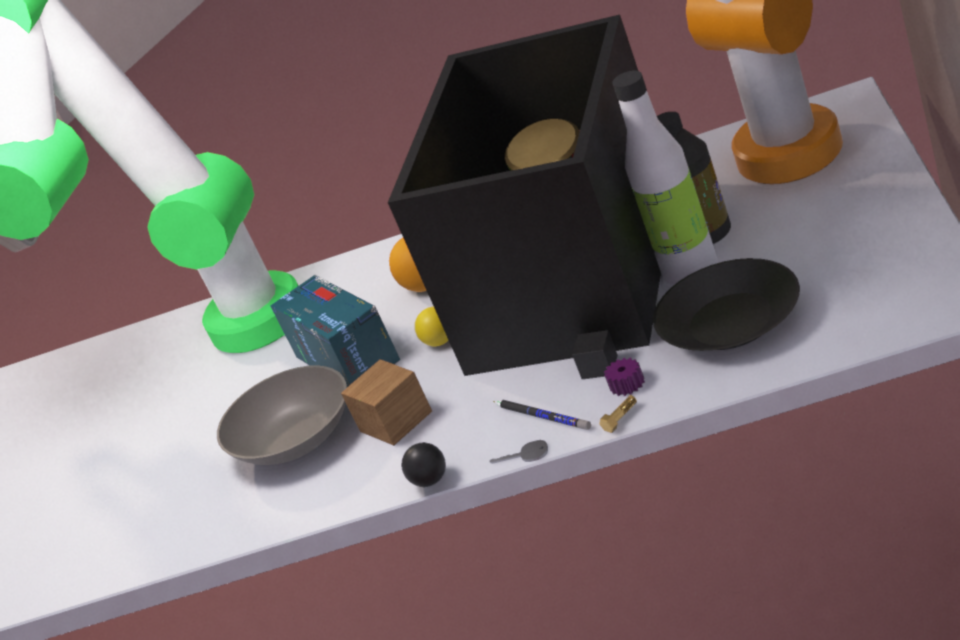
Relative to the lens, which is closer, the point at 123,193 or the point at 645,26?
the point at 645,26

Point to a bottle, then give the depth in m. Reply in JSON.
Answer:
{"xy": [662, 185], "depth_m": 1.624}

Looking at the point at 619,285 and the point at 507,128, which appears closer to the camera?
the point at 619,285

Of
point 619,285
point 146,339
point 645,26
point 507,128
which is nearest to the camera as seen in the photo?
point 619,285

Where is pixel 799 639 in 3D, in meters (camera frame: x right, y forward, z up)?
(0.427, 2.184, -0.427)

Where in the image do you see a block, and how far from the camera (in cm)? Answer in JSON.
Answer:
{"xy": [387, 402], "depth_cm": 162.0}

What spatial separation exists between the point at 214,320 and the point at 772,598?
2.912 ft

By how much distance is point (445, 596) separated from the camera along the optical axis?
2494mm

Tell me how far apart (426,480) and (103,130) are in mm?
547

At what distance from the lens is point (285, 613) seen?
8.502 ft

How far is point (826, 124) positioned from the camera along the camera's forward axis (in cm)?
178.3

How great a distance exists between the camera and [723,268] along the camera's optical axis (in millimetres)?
1655

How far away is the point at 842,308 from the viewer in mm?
1568

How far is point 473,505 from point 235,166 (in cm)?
53.2

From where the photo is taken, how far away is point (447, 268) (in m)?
1.614

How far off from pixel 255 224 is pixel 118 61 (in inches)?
52.50

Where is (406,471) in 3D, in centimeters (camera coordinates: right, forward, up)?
(-7.0, 154.6, -14.3)

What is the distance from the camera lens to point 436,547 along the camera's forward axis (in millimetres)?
2595

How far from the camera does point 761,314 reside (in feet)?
5.242
